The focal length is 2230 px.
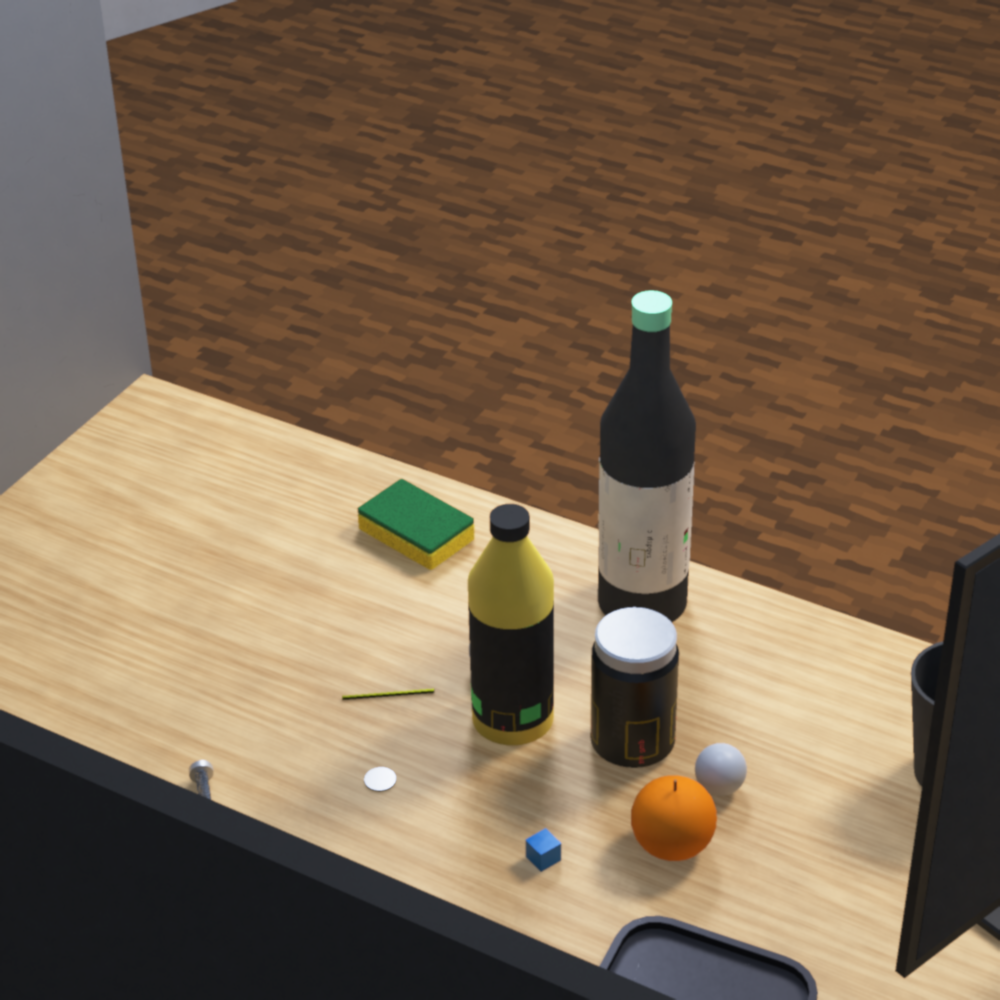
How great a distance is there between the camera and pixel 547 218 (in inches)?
148.28

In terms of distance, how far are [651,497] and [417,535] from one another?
0.245 m

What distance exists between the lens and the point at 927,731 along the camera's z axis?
1.664 metres

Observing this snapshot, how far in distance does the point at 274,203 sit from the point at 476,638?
7.324 ft

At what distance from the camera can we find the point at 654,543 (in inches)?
70.94

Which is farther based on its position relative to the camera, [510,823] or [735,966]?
[510,823]

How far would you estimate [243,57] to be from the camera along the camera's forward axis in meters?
4.236

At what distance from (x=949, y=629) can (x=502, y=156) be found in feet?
9.180

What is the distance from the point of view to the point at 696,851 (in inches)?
64.44

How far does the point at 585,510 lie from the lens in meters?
3.154

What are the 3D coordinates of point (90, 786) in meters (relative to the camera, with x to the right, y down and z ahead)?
(-0.219, 0.153, 1.192)

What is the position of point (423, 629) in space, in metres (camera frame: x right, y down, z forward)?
(-0.064, 0.108, 1.864)

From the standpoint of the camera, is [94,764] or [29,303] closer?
[94,764]

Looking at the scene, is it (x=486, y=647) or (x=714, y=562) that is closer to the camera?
(x=486, y=647)

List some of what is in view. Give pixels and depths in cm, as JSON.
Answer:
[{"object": "block", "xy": [543, 850], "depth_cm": 164.4}]

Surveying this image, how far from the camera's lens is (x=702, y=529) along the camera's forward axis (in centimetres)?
311.7

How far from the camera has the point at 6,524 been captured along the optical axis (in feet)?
6.501

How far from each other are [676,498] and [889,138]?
2.334 metres
